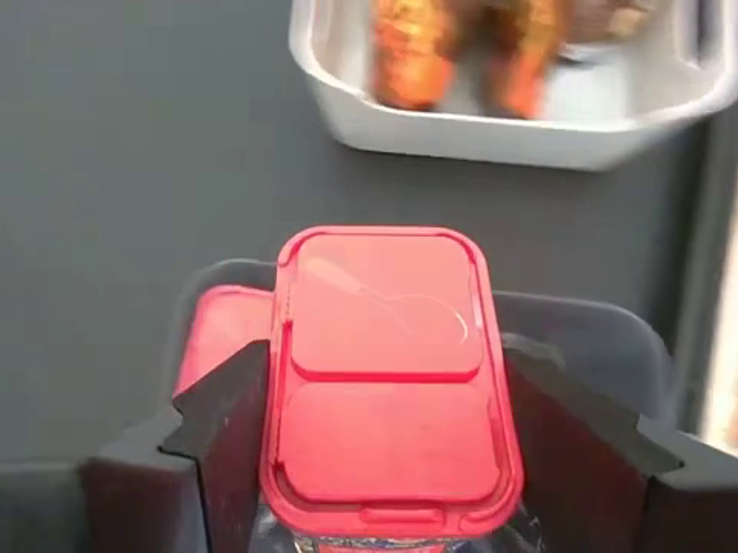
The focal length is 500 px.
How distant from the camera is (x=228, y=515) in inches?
2.65

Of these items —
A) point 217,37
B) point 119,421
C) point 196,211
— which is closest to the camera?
point 119,421

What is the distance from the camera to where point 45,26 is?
0.330 metres

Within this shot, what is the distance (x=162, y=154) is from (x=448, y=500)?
0.293m

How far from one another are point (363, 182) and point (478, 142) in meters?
0.074

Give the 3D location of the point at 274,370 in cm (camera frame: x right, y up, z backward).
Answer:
(-1.8, -1.8, -9.2)

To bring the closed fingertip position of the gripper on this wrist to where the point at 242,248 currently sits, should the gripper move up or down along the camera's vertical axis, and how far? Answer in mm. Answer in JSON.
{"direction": "up", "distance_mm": 36}

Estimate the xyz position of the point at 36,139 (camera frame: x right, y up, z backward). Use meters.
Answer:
(-0.217, 0.090, -0.313)

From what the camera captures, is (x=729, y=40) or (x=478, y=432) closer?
(x=478, y=432)

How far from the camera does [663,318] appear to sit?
285mm

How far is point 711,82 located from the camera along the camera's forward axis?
23.4 cm

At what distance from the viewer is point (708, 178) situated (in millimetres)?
285

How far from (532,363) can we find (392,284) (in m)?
0.030

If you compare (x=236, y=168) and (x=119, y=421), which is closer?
(x=119, y=421)

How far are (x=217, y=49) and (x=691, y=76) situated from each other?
0.273m

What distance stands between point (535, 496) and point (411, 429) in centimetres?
2.4

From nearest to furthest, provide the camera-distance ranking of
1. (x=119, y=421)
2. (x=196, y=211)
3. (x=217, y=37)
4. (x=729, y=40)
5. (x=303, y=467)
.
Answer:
(x=303, y=467) < (x=729, y=40) < (x=119, y=421) < (x=196, y=211) < (x=217, y=37)

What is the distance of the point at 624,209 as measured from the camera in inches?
11.80

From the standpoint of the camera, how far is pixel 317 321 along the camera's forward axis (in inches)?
3.78

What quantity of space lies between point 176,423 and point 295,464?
0.075ft

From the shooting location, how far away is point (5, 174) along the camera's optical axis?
308 mm

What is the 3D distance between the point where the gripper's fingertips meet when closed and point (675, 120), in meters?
0.197

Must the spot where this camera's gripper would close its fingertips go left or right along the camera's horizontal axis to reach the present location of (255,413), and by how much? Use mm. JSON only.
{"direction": "left", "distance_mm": 24}

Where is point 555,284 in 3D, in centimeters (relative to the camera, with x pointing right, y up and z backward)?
(10.7, -0.5, -29.0)

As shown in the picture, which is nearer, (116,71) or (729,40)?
(729,40)

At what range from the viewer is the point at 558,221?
29.8 cm

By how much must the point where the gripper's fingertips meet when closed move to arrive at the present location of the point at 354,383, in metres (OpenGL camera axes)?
(-0.009, 0.000, 0.019)
